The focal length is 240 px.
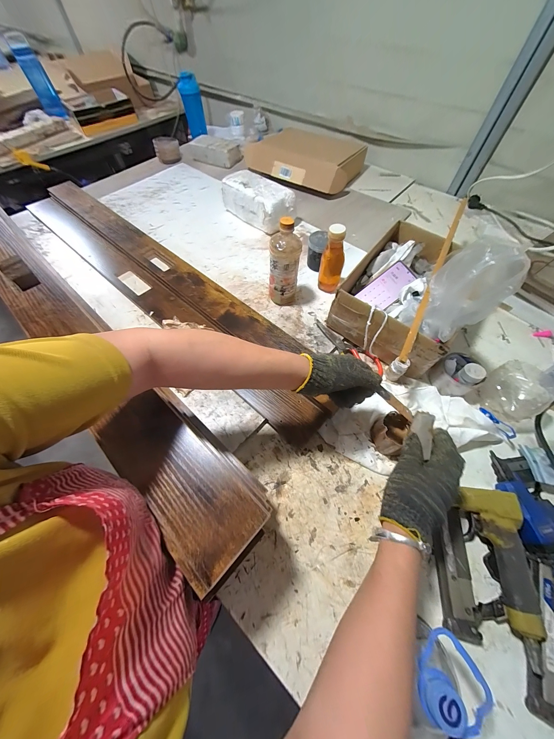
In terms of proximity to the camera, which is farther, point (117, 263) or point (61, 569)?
point (117, 263)

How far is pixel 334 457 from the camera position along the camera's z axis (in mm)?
468

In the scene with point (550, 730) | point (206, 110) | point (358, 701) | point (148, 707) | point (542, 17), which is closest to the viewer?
point (148, 707)

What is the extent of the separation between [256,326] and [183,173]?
960mm

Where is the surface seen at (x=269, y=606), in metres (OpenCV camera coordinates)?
(-0.011, 0.351, 0.361)

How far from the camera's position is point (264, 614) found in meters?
0.356

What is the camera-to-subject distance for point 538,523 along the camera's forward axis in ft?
1.257

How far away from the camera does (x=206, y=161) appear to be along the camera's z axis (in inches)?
42.44

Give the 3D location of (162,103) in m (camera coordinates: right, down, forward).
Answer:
(-0.743, -1.727, 1.583)

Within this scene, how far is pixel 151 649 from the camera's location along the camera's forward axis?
0.634 ft

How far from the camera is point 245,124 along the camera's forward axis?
1.203m

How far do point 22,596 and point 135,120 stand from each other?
7.278ft

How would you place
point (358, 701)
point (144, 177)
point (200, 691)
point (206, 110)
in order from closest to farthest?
point (358, 701) → point (200, 691) → point (144, 177) → point (206, 110)

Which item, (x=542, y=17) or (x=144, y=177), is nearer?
(x=542, y=17)

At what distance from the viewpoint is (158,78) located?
5.761 feet

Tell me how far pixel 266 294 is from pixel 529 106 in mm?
939

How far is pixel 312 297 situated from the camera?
2.190 ft

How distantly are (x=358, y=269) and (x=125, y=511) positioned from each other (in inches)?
22.29

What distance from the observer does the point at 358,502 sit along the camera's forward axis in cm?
43.2

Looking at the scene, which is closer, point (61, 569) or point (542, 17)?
point (61, 569)

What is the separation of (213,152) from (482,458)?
141.5 centimetres

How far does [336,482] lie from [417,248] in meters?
0.573

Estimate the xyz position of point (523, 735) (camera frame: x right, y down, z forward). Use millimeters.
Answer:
(308, 458, 305)
